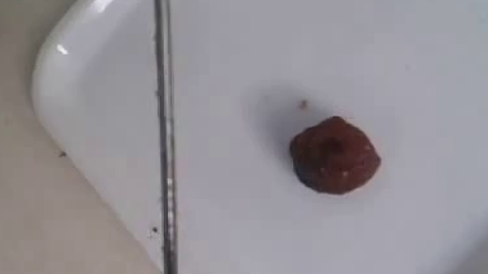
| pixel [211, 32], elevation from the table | 0 mm |
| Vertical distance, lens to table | 212 mm |
